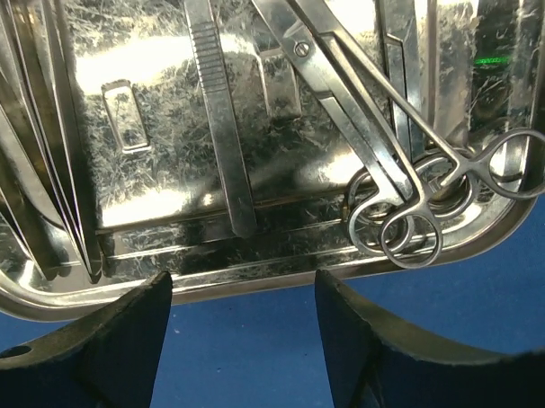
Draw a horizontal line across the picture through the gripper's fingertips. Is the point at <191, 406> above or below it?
Below
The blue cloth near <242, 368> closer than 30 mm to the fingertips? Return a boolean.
False
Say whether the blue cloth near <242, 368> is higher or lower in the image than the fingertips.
Lower
